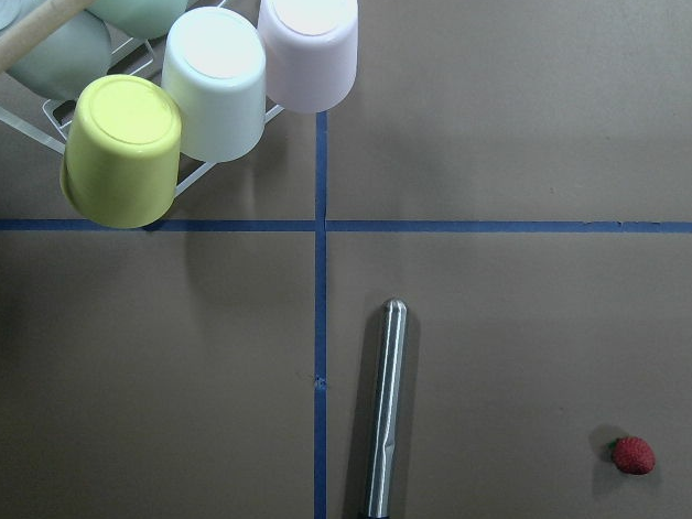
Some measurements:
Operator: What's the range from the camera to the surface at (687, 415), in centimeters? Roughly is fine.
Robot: 44 centimeters.
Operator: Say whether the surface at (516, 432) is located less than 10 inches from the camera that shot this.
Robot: No.
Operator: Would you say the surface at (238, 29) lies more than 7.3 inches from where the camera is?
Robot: Yes.
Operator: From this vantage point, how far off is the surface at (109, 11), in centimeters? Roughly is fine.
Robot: 35 centimeters.
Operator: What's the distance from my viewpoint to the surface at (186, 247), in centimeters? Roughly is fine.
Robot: 44 centimeters.
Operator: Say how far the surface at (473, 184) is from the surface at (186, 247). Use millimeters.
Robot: 256 millimeters.
